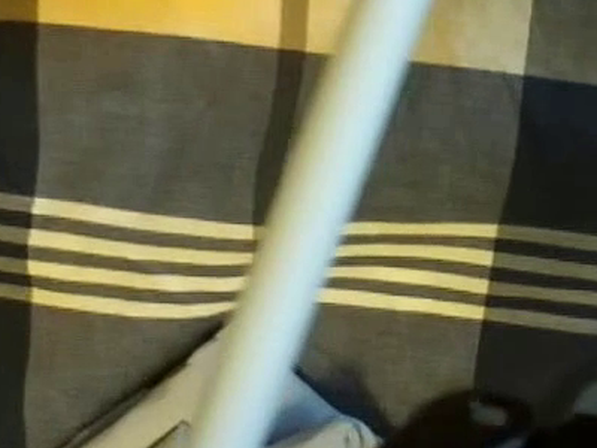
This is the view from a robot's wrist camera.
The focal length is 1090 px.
Operator: Tell me how far it is between the point at <82, 112> and the point at <515, 203>. (in centimeters)
Robot: around 14.6 cm
Operator: Tell me how far it is between the point at <309, 2> and the point at <266, 27>. (in centimeters)
Robot: around 1.7 cm
Operator: Tell me how far it is between the point at <360, 408> and the point at <311, 51>. (in centimeters)
Robot: around 13.2 cm
Operator: the depth at the point at <515, 203>, in centimeters?
Robot: around 37.2 cm
Operator: What's the distance from my viewpoint to the point at <311, 51>, in centimeters?
Robot: around 37.1 cm
Operator: Tell me how far into the scene the point at <360, 408> sits, measured from the camera. (in centimeters)
Robot: around 40.8 cm
